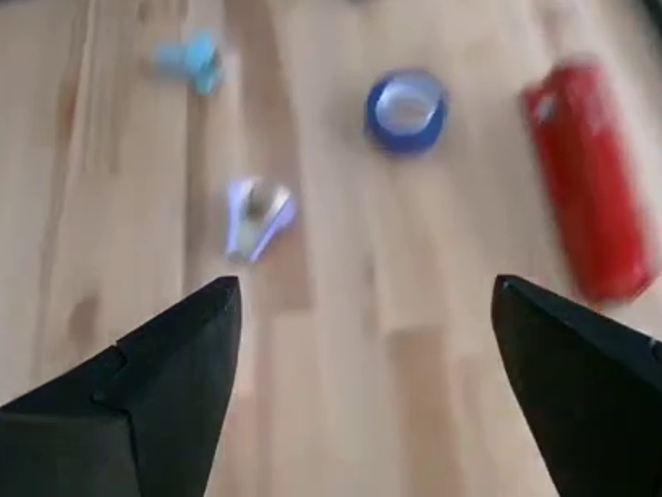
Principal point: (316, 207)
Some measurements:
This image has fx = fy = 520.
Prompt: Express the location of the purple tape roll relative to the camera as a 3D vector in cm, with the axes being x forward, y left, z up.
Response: (40.8, -6.6, 7.8)

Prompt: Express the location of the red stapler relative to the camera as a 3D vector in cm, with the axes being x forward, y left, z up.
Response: (34.3, -17.8, 1.8)

